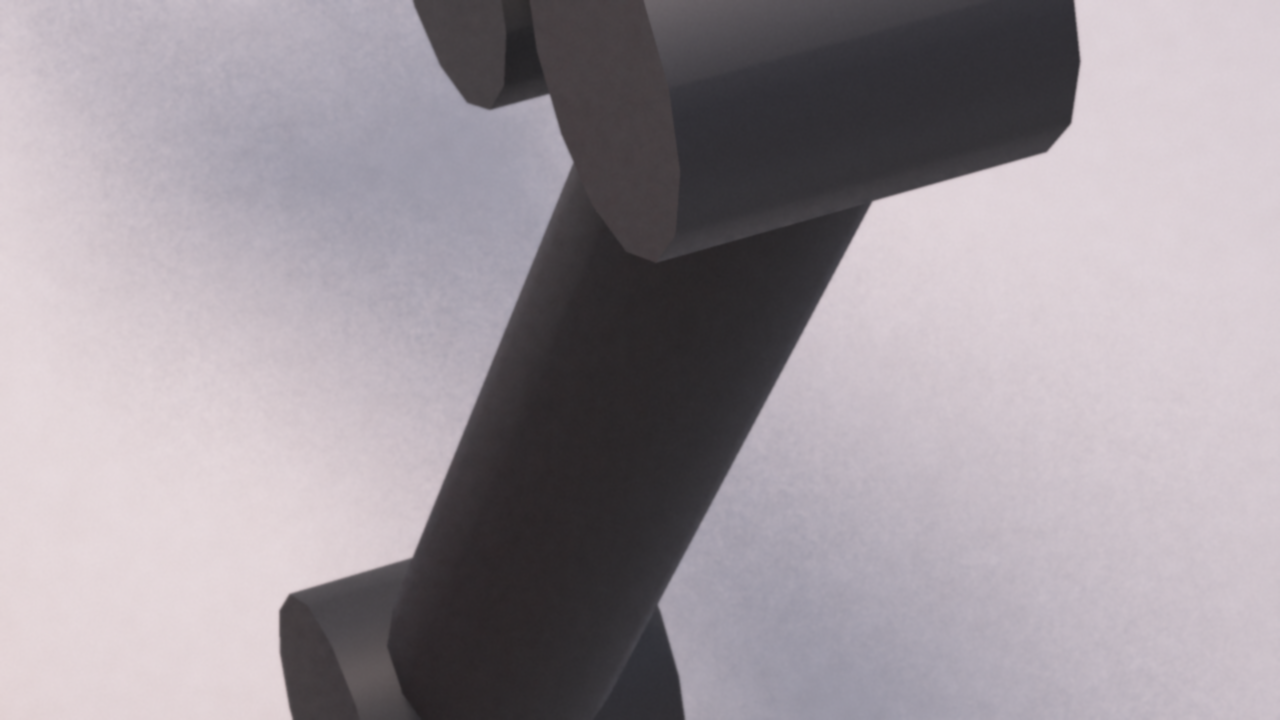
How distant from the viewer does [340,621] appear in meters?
1.45

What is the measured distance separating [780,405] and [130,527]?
0.649ft

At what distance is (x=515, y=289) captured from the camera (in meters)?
1.69

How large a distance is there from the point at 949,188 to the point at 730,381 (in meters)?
0.53

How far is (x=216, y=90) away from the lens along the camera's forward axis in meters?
1.71

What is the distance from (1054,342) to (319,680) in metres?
0.33

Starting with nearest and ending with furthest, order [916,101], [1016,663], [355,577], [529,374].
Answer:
[916,101] < [529,374] < [355,577] < [1016,663]

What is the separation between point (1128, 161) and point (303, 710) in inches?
14.91

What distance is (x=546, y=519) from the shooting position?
1294 mm

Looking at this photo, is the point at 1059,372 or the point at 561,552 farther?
the point at 1059,372

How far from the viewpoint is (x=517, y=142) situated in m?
1.72

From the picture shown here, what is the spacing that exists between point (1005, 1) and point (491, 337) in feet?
2.02

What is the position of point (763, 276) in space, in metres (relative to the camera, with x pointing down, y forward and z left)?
(-0.017, 1.156, -0.025)

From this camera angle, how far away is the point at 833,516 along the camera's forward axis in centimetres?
166.8

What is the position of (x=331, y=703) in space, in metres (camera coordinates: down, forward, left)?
(0.088, 1.459, 0.079)

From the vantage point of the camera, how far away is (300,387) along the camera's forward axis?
1.67 metres

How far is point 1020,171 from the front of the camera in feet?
5.70

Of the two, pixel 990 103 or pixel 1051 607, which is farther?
pixel 1051 607

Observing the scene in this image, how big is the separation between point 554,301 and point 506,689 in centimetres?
20.0

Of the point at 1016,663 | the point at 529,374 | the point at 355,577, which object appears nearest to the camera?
the point at 529,374

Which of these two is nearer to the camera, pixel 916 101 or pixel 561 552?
pixel 916 101

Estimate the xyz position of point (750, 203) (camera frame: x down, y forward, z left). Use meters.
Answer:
(-0.030, 1.084, -0.021)

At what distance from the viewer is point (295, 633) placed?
1.48 metres
